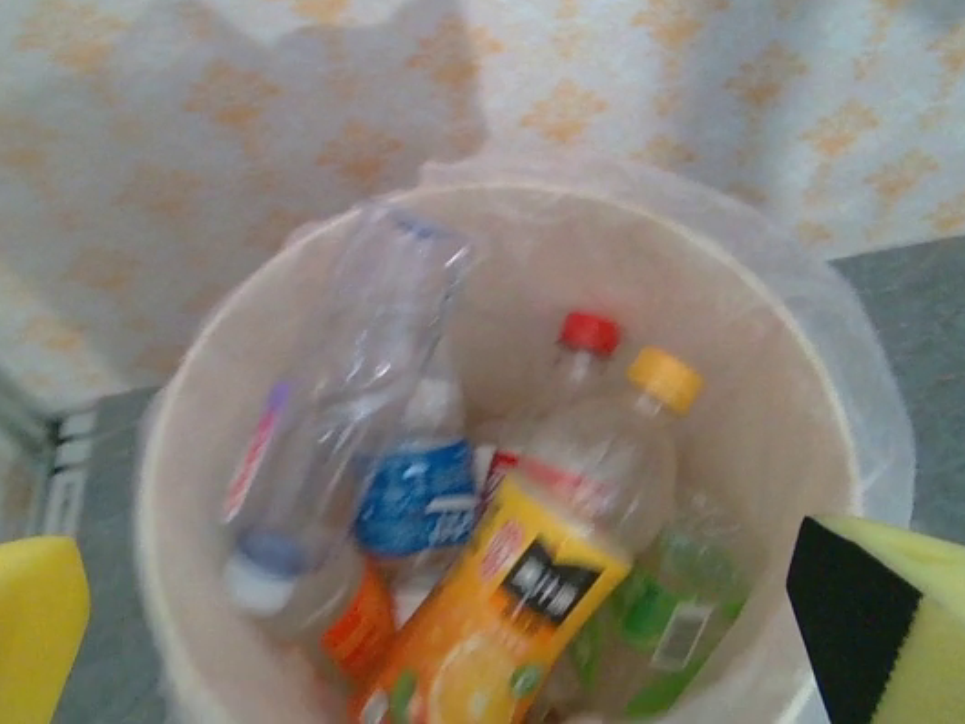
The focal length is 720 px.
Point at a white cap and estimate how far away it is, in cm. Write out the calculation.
Position in the image: (261, 591)
Opposite edges: (225, 574), (286, 603)
Apparent size = √((286 - 225)² + (603 - 574)²) = 68 px
Actual size ≈ 2.9 cm
Distance = focal length · actual size / apparent size = 720 · 2.9 / 68 = 30.7 cm
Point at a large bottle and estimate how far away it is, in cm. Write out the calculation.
Position in the image: (298, 577)
Opposite edges: (294, 642), (382, 204)
Apparent size = √((382 - 294)² + (642 - 204)²) = 447 px
Actual size ≈ 20.0 cm
Distance = focal length · actual size / apparent size = 720 · 20.0 / 447 = 32.2 cm
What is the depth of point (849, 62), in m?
0.490
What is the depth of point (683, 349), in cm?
33.3
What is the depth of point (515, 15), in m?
0.429
